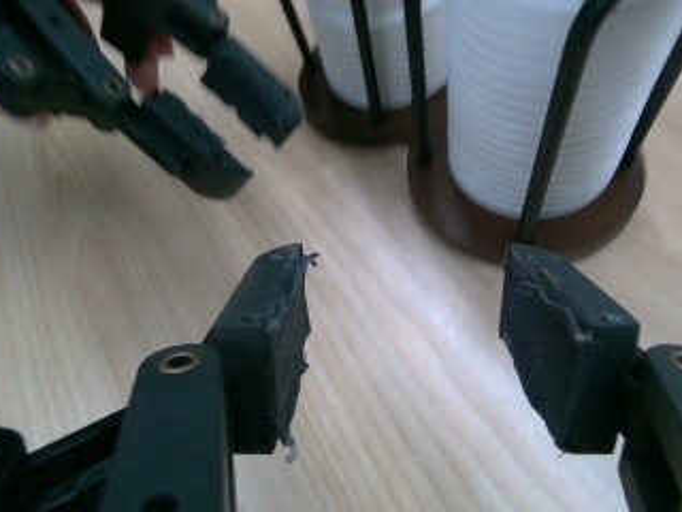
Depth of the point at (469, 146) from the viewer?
18.8 cm

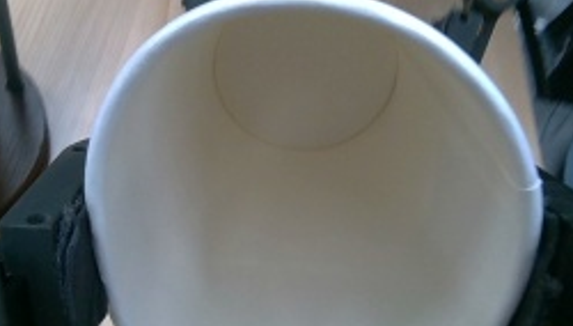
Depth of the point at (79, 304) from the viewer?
7.3 cm

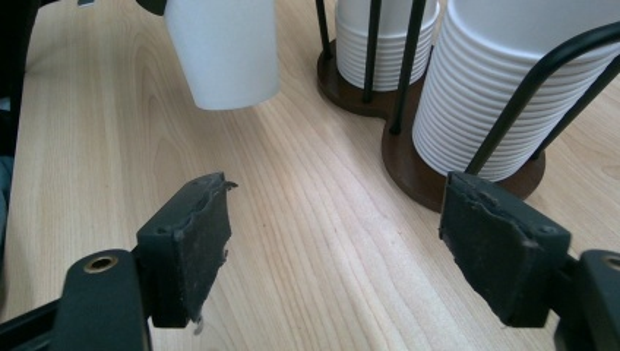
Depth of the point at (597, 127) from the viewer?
23.2 cm

